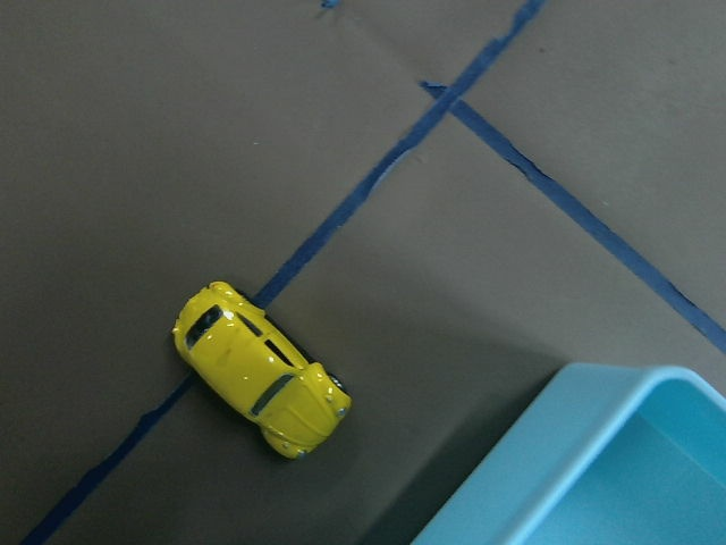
Looking through the camera, the point at (364, 168) is about 30.3 cm away.
From the lens, the point at (352, 30) is about 30.7 cm away.
The estimated depth of the point at (576, 154) from the camera is 29.8 cm.
The point at (466, 266) lies at roughly 29.8 cm from the camera.
The camera is separated from the point at (690, 181) by 29.5 cm.
The point at (562, 190) is at a depth of 29.7 cm.
The straight-line distance between the point at (690, 181) and the point at (352, 30) is 21.1 cm.
